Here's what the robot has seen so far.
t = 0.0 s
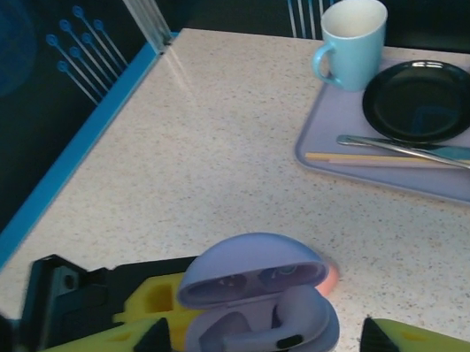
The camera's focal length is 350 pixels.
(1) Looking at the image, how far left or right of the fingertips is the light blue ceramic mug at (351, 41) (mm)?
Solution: 113 millimeters to the right
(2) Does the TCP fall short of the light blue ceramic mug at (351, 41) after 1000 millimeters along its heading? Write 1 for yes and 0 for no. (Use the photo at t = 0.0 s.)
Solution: 0
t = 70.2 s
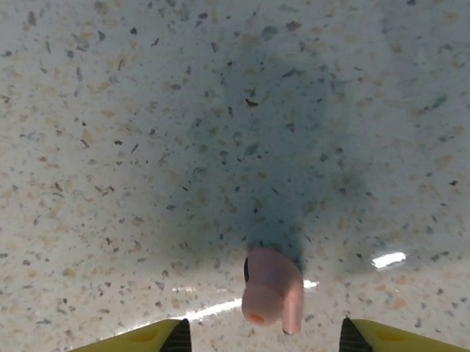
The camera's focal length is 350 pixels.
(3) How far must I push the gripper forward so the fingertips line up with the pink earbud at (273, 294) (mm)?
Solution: 8 millimeters
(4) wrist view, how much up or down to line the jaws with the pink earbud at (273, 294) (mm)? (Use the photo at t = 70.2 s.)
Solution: 8 millimeters up
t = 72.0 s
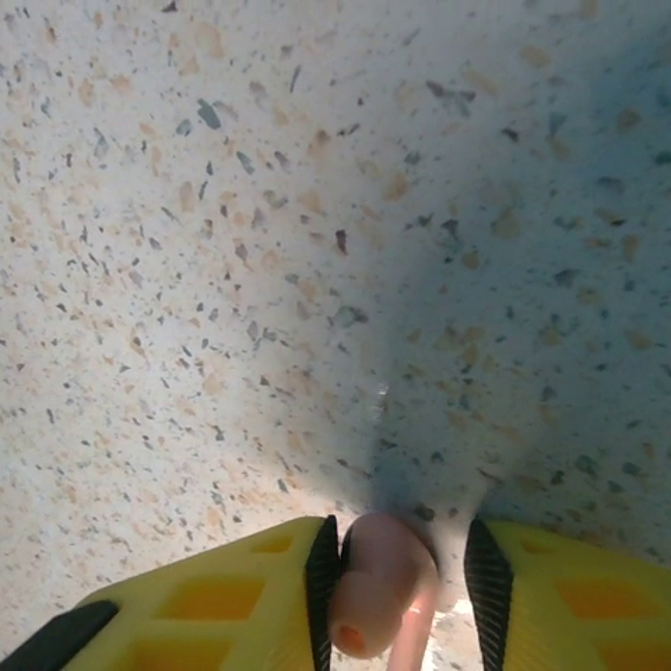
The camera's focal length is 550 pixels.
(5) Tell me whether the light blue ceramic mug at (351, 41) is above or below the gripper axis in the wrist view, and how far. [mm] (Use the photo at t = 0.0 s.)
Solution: 69 millimeters up
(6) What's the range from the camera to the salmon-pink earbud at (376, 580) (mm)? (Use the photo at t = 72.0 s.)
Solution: 85 millimeters
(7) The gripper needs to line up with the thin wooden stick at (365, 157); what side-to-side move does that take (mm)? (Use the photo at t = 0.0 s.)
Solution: 136 millimeters to the right
